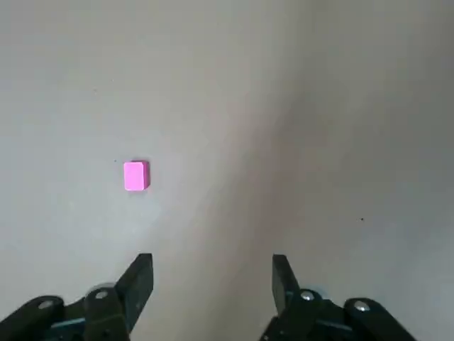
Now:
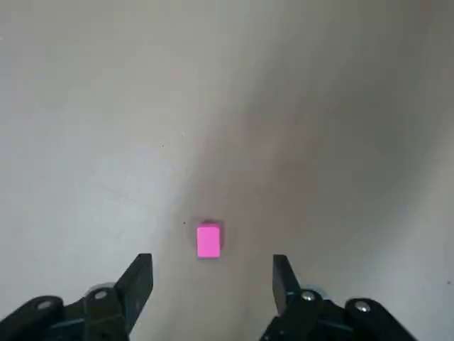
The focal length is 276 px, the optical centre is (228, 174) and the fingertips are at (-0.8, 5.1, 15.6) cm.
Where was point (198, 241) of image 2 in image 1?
[124, 175]
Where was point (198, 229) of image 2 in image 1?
[125, 164]
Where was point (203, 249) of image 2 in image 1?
[130, 183]
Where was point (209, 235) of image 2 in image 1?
[134, 169]
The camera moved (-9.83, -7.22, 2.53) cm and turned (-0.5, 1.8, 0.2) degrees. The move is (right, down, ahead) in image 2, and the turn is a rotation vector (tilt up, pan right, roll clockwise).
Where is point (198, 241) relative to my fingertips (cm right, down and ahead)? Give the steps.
Same point in image 1: (124, 175)
Lens distortion: small
With the camera's turn undone = (124, 175) rotated by (0.5, -1.8, -0.2) degrees = (114, 173)
Disparity in x = 114 - 198 = -84 px
Pixels from centre = 114 - 228 = -114 px
Depth = (focal length * move right - pixels from centre * move ahead) / disparity = (276 * (-9.83) - (-114) * 2.53) / (-84) = (-2713.08 - (-288.42)) / (-84) = -2424.66 / (-84) = 28.9 cm
Right of the camera = (x - centre x) * depth / focal length = (198 - 228) * 28.9 / 276 = -3.1 cm
Down from the camera = (y - centre y) * depth / focal length = (241 - 174) * 28.9 / 276 = 7.0 cm
Offset = (right, down, depth) - fingertips = (-3.1, 7.0, 28.9) - (-0.8, 5.1, 15.6) = (-2.3, 1.9, 13.3) cm
Between the fingers? no
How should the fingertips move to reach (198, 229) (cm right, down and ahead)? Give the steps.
Same point in image 1: (125, 164)
Lens distortion: small
With the camera's turn undone = (125, 164) rotated by (0.5, -1.8, -0.2) degrees = (115, 162)
Disparity in x = 115 - 198 = -83 px
Pixels from centre = 115 - 228 = -113 px
Depth = (focal length * move right - pixels from centre * move ahead) / disparity = (276 * (-9.83) - (-113) * 2.53) / (-83) = (-2713.08 - (-285.89)) / (-83) = -2427.19 / (-83) = 29.2 cm
Right of the camera = (x - centre x) * depth / focal length = (198 - 228) * 29.2 / 276 = -3.2 cm
Down from the camera = (y - centre y) * depth / focal length = (229 - 174) * 29.2 / 276 = 5.8 cm
Offset = (right, down, depth) - fingertips = (-3.2, 5.8, 29.2) - (-0.8, 5.1, 15.6) = (-2.4, 0.7, 13.6) cm
Between the fingers? no
